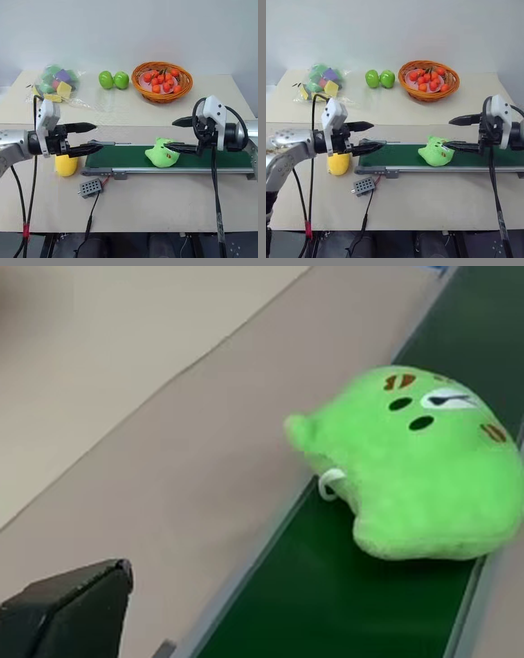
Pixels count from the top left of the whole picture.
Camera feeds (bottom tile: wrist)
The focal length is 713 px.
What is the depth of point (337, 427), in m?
0.272
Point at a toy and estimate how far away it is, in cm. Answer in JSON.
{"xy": [422, 466], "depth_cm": 25.0}
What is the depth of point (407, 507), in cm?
24.4
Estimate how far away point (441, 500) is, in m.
0.244
